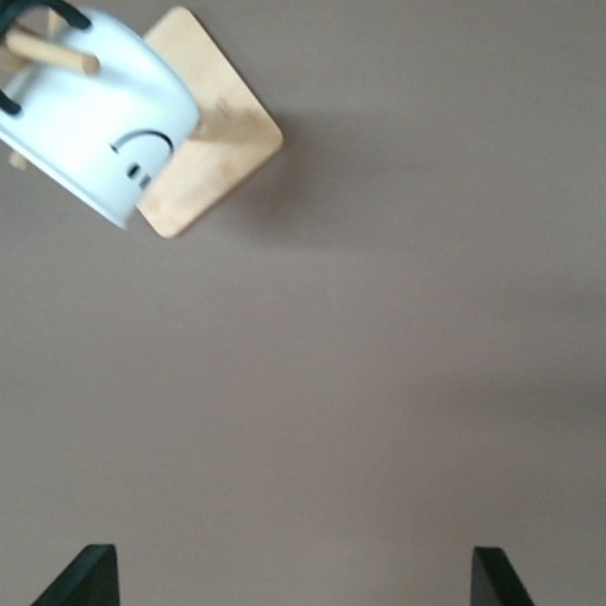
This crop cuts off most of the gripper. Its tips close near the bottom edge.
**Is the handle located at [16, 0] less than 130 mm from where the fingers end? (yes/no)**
no

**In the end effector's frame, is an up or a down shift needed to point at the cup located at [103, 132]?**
Shift up.

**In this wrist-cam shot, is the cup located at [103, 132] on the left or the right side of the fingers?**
Confirmed: left.

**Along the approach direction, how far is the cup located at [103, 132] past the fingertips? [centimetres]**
16.2 cm forward.

